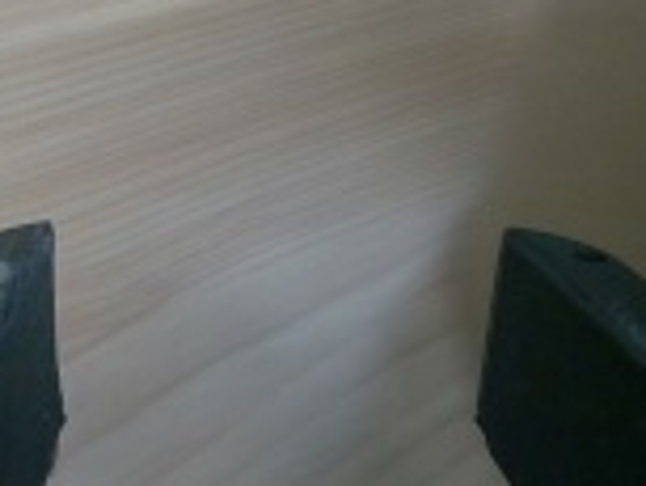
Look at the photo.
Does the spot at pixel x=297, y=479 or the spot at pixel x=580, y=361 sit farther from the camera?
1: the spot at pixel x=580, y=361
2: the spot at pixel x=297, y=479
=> 2
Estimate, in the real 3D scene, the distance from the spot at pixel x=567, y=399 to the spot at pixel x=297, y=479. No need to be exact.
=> 2 inches
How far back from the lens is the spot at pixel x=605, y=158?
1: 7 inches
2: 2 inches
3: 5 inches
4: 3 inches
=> 1
